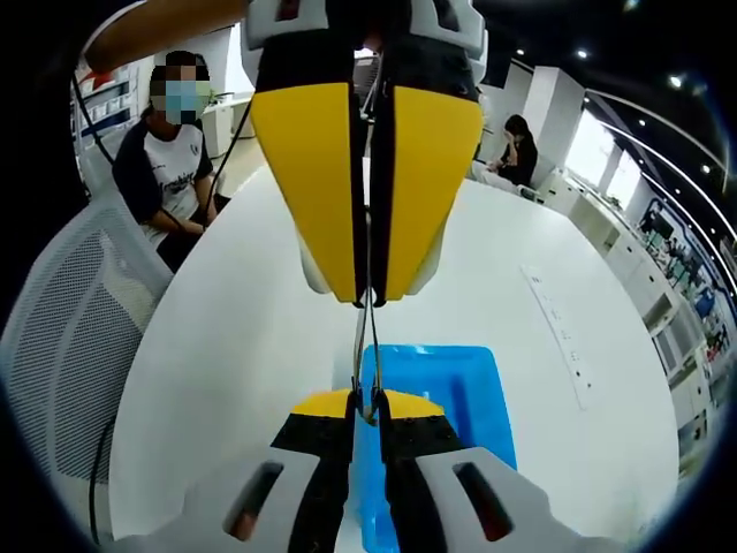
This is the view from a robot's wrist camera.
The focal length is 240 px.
What's the depth to point [357, 442]? Measure in cm. Answer in a sentence. Answer: Point [357, 442] sits 17.5 centimeters from the camera.
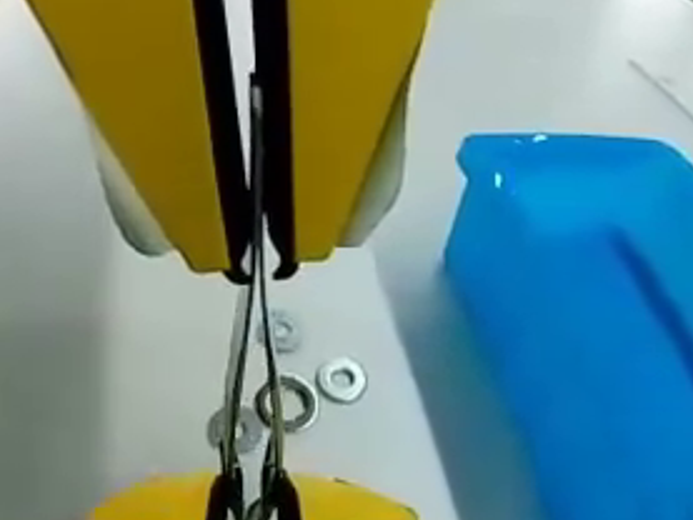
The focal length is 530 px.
What's the depth to point [384, 368]? Measure in cm. Answer in a sentence. Answer: Point [384, 368] sits 17.0 centimeters from the camera.
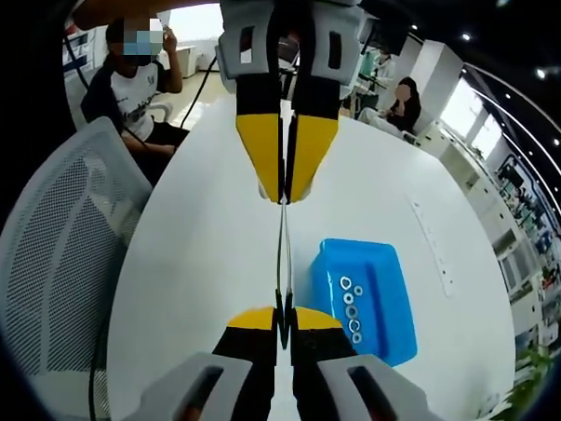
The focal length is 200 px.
What's the depth to point [228, 225]? Measure in cm. Answer in a sentence. Answer: Point [228, 225] sits 27.5 centimeters from the camera.
